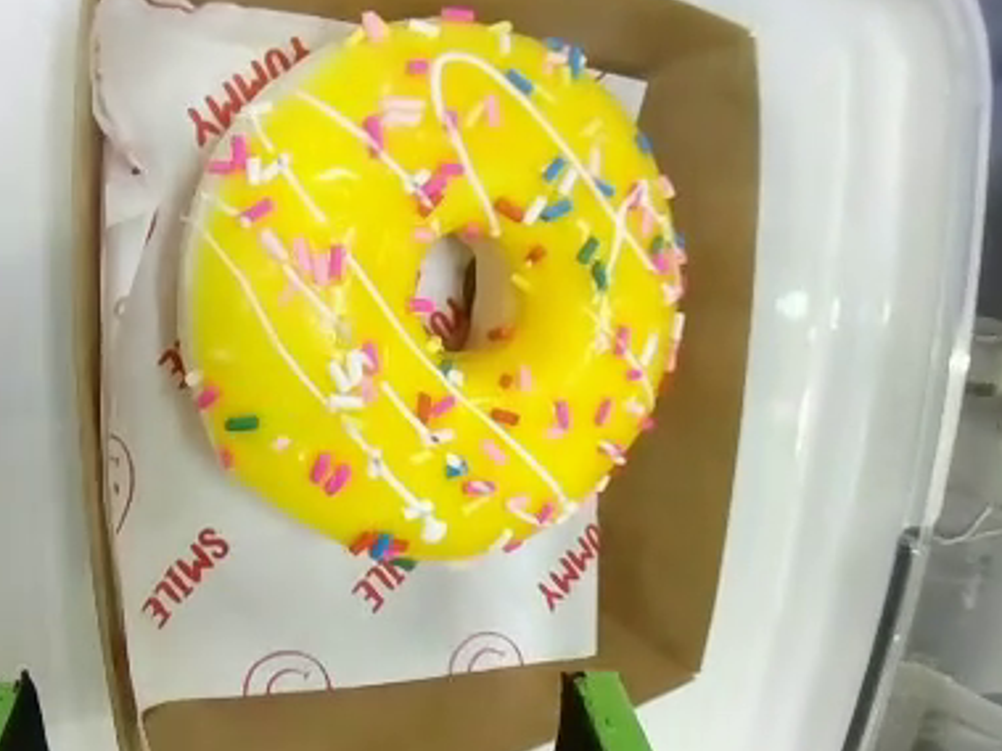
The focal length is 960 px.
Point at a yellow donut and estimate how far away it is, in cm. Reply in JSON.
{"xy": [424, 130], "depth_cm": 14.3}
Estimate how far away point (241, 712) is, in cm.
17.7
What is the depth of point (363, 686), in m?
0.189
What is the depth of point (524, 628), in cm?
20.2
